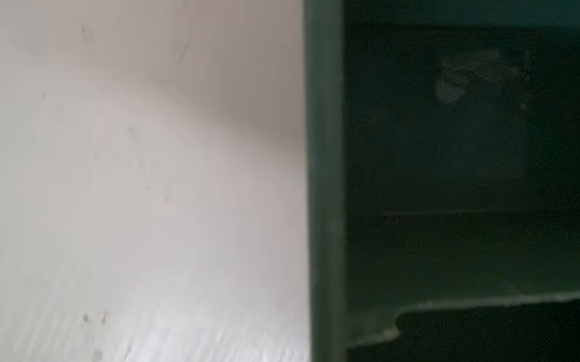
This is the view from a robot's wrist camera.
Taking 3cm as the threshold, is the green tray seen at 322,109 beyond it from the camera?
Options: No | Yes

Yes

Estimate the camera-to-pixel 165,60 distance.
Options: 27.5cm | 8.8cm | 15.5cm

15.5cm

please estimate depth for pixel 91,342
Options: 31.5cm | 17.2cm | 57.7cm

17.2cm

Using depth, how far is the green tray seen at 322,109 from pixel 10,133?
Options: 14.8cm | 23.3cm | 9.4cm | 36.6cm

14.8cm

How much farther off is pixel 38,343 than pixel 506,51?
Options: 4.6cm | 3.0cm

3.0cm

